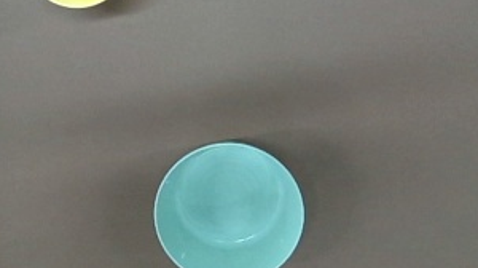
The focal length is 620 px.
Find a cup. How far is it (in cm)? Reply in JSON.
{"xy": [227, 200], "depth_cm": 53.9}
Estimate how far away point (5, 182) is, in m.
0.539
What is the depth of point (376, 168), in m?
0.534
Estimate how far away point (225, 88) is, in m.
0.522
